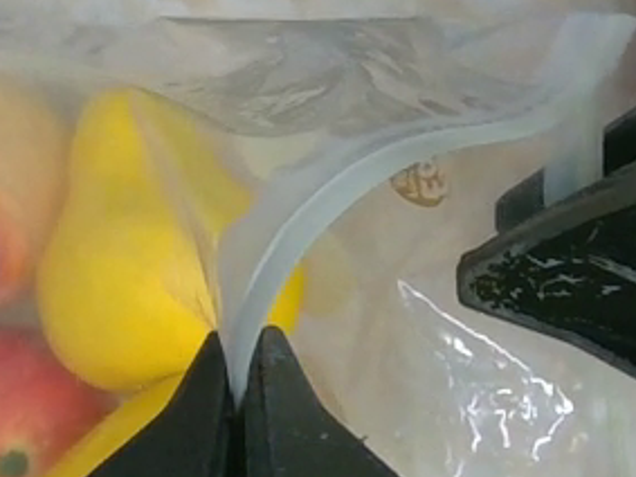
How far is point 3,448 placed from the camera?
0.26 metres

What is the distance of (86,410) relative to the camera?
261 mm

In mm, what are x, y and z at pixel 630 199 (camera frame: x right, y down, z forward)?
(57, -7, 181)

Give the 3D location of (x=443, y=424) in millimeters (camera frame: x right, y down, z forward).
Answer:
(49, 73, 392)

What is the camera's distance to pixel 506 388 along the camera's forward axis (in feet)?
1.32

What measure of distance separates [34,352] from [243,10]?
18.9 centimetres

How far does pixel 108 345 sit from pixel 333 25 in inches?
7.82

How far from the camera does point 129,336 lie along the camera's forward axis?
248 mm

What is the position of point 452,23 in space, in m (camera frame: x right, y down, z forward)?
(0.058, -0.093, 0.425)

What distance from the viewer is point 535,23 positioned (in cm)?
43.9

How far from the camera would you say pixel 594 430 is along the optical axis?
40.9cm

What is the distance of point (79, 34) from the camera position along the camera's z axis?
375 millimetres

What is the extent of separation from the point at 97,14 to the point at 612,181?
25.0 cm

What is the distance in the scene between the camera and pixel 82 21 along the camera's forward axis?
0.38 meters

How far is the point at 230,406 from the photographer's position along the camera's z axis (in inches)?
4.52
